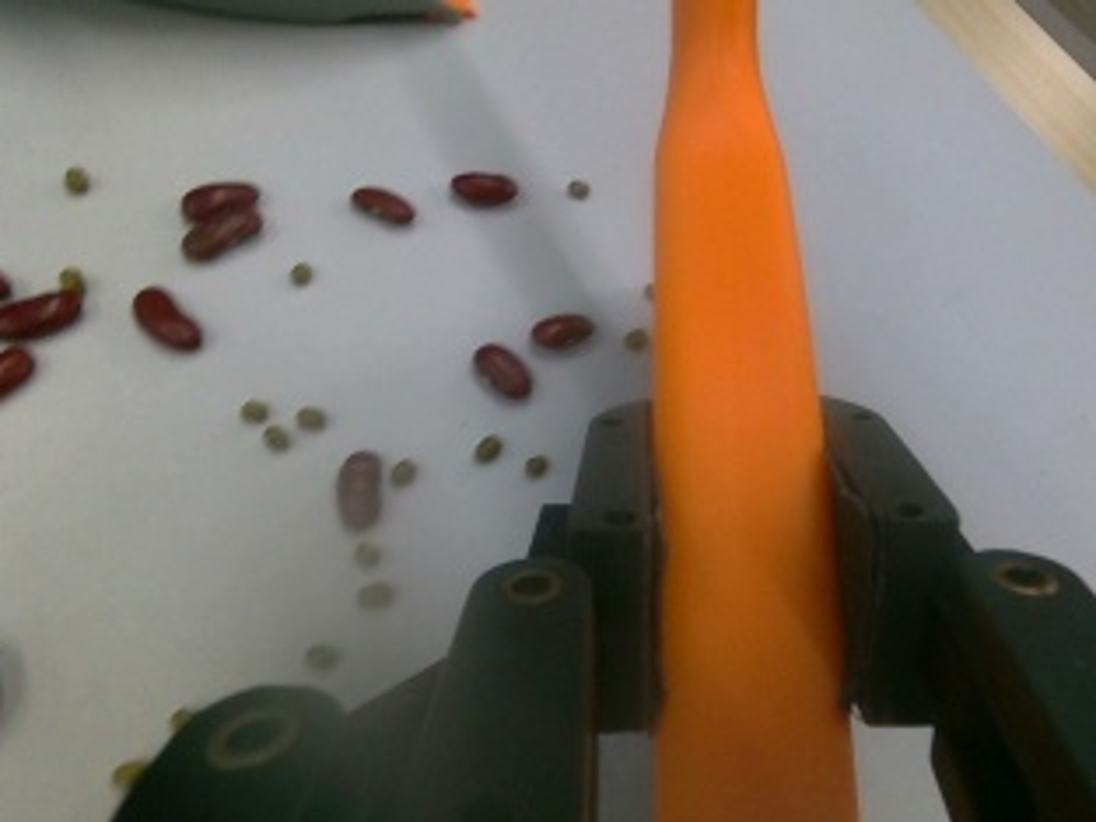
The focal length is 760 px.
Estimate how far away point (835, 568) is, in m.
0.08
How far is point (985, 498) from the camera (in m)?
0.18
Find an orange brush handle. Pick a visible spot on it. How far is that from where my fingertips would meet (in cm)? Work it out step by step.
Where the fingertips would meet: pixel (720, 476), depth ≈ 11.2 cm
Orange brush handle: pixel (751, 725), depth ≈ 7.7 cm
Forward = object depth − fingertip depth = 7.7 − 11.2 = -3.5 cm
Right of the fingertips ≈ 0.0 cm
Down from the fingertips ≈ 2.3 cm
Straight-line distance = √(forward² + right² + down²) = √((-3.5)² + 0.0² + 2.3²) = 4.2 cm
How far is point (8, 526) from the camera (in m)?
0.13
